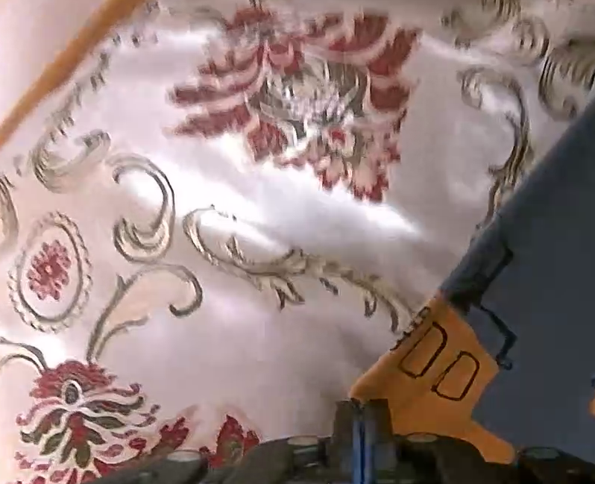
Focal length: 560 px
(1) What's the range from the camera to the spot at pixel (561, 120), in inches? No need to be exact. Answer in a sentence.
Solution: The camera is separated from the spot at pixel (561, 120) by 11 in.
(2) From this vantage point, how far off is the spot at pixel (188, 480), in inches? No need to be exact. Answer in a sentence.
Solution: From where the picture was taken, the spot at pixel (188, 480) is about 3 in away.
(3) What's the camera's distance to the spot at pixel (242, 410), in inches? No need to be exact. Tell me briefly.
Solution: The spot at pixel (242, 410) sits 8 in from the camera.
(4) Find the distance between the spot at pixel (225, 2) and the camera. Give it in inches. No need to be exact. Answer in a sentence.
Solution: The range from the camera to the spot at pixel (225, 2) is 16 in.
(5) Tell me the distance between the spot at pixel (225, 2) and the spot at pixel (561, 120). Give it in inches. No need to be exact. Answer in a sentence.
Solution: The real-world distance between the spot at pixel (225, 2) and the spot at pixel (561, 120) is approximately 10 in.
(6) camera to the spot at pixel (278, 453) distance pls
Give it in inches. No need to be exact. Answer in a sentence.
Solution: The image puts the spot at pixel (278, 453) at a depth of 4 in.
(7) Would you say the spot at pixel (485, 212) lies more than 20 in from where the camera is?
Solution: Nope
